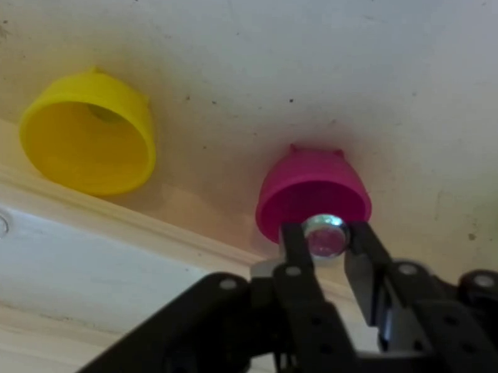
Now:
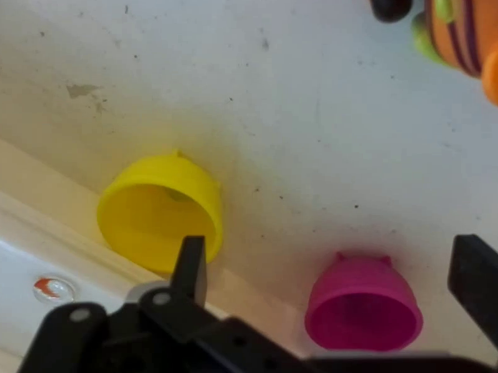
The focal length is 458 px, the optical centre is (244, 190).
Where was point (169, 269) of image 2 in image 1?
[109, 192]
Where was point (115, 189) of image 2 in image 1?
[31, 113]
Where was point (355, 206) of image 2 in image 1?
[290, 100]
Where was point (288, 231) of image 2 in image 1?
[229, 138]
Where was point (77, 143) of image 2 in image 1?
out of view
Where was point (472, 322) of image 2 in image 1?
[426, 204]
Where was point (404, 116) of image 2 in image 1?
out of view
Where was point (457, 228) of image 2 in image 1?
[395, 109]
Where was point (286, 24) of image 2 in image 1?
out of view
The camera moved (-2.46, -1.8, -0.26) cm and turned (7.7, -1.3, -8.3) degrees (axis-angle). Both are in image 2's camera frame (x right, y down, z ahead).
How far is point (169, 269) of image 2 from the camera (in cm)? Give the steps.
Same point in image 1: (109, 192)
Lens distortion: small
With the camera's turn undone = (109, 192) rotated by (-7.7, 1.3, 8.3) degrees = (116, 235)
Disparity in x = 116 - 169 = -53 px
Pixels from centre = 116 - 244 = -128 px
Depth = (focal length * move right - pixels from centre * move ahead) / disparity = (458 * (-2.46) - (-128) * (-0.26)) / (-53) = (-1126.68 - 33.28) / (-53) = -1159.96 / (-53) = 21.9 cm
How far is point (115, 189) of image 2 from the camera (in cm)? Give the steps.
Same point in image 1: (31, 113)
Lens distortion: small
With the camera's turn undone = (31, 113) rotated by (-7.7, 1.3, 8.3) degrees = (56, 147)
Disparity in x = 56 - 115 = -59 px
Pixels from centre = 56 - 244 = -188 px
Depth = (focal length * move right - pixels from centre * move ahead) / disparity = (458 * (-2.46) - (-188) * (-0.26)) / (-59) = (-1126.68 - 48.88) / (-59) = -1175.56 / (-59) = 19.9 cm
